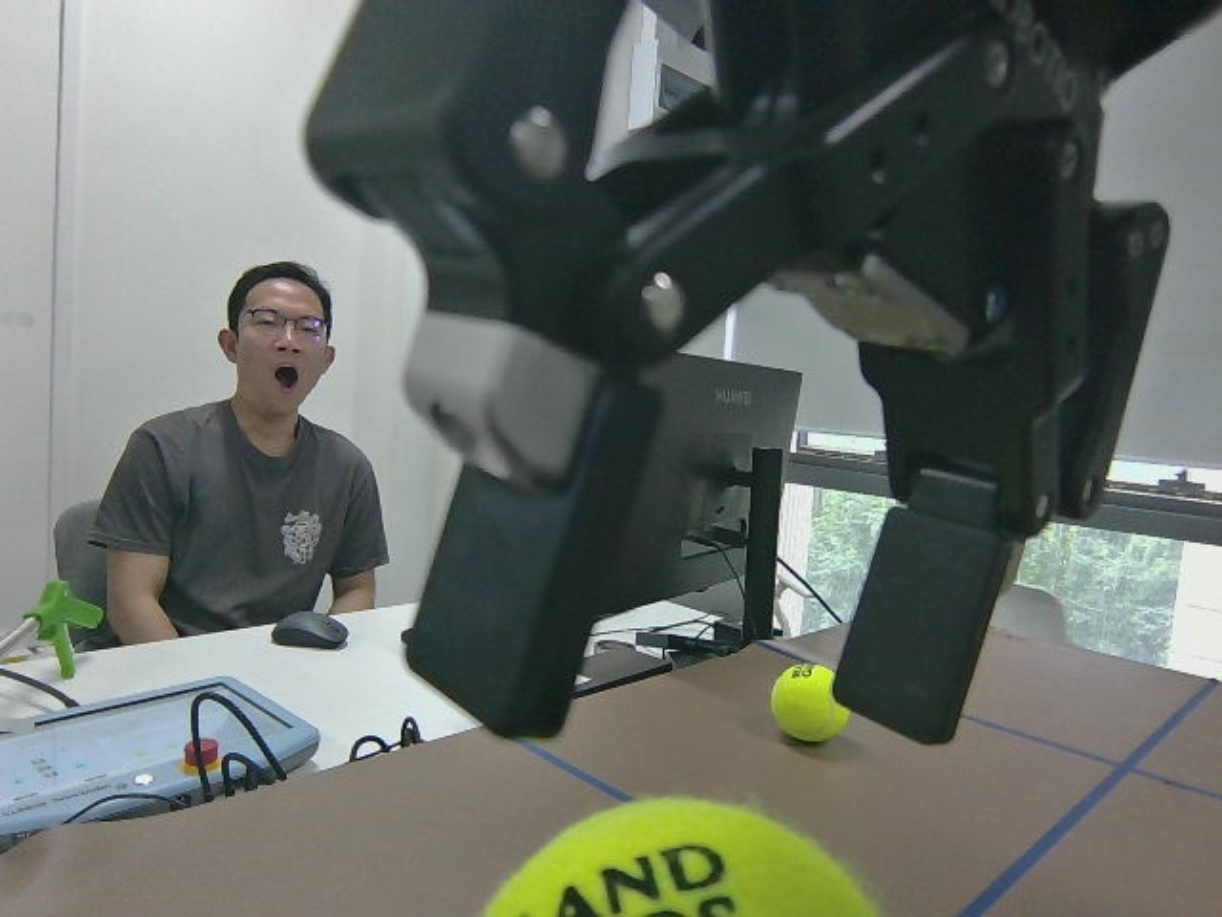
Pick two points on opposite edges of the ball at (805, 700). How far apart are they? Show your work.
Physical size ≈ 6.5 cm
Opposite edges: (792, 668), (821, 740)
Apparent size = √((821 − 792)² + (740 − 668)²) = 78 px
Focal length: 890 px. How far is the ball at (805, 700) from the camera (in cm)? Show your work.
Depth = focal length × physical size ÷ apparent size = 890 × 6.5 ÷ 78 = 74.2 cm
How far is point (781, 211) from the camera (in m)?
0.10
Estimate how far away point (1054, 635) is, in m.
1.85
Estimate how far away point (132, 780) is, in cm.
77.1
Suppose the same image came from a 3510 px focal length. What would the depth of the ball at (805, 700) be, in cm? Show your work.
Depth = focal length × physical size ÷ apparent size = 3510 × 6.5 ÷ 78 = 292.5 cm
